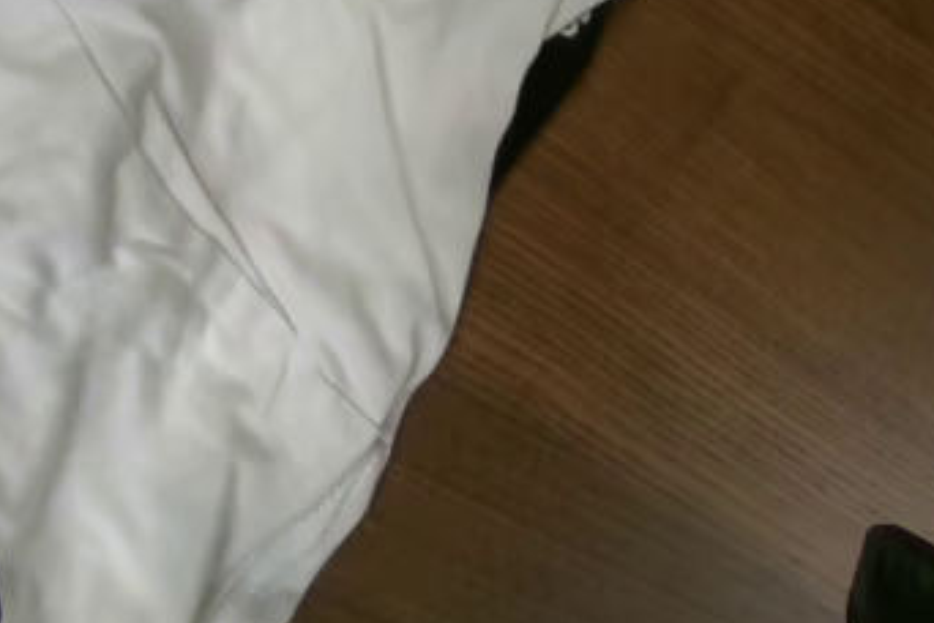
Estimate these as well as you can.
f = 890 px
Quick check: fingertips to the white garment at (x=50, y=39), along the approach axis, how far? About 0.09 m, forward only.
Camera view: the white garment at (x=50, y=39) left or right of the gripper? Going by the photo, left.
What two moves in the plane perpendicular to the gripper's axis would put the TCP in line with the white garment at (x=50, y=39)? It's 0.07 m left and 0.04 m up in the gripper's frame.
